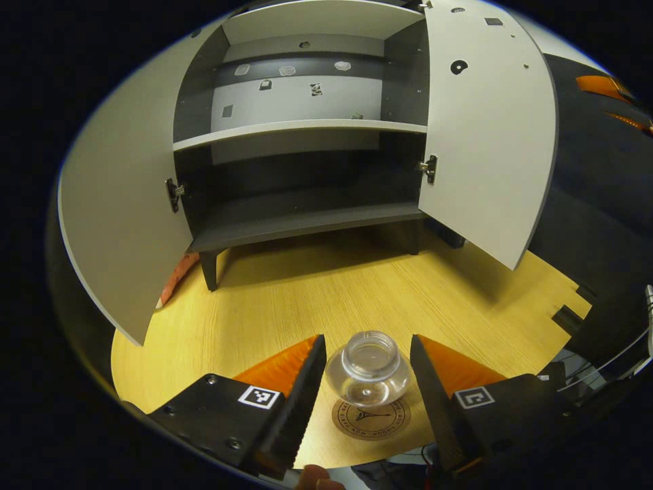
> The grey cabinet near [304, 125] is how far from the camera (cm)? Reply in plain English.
The grey cabinet near [304, 125] lies at roughly 28.8 centimetres from the camera.
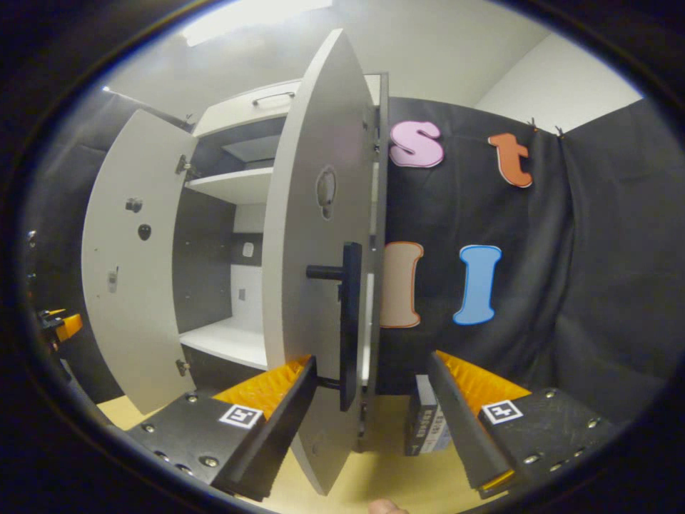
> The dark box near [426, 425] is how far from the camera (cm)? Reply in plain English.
The dark box near [426, 425] lies at roughly 36.8 centimetres from the camera.
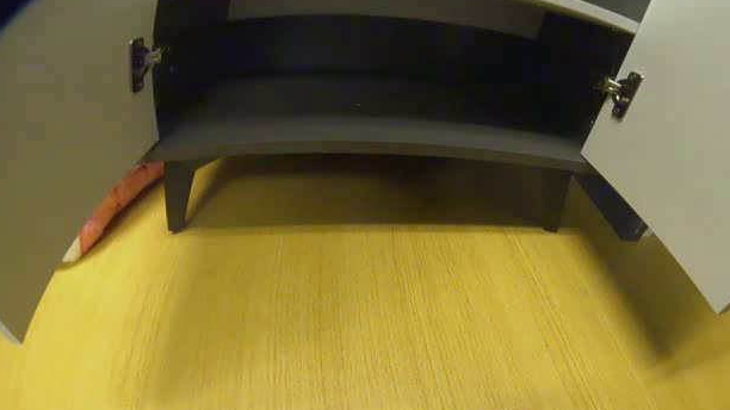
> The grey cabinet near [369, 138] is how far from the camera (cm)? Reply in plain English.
The grey cabinet near [369, 138] lies at roughly 34.6 centimetres from the camera.
